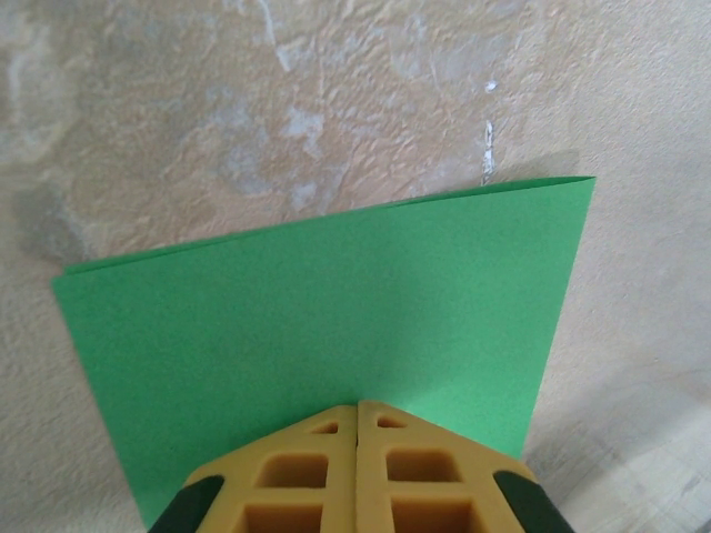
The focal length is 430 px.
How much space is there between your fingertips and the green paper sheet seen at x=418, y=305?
0.030 meters.
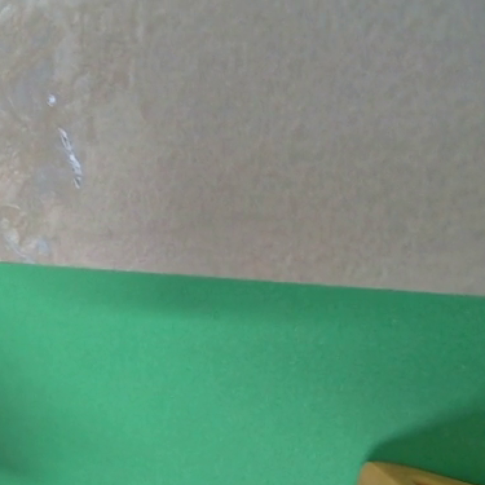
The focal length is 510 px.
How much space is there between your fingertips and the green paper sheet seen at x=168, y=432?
0.026 meters.
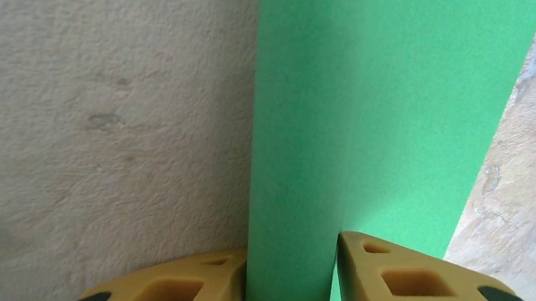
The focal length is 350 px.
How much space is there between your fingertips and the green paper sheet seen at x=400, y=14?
0.064 meters.
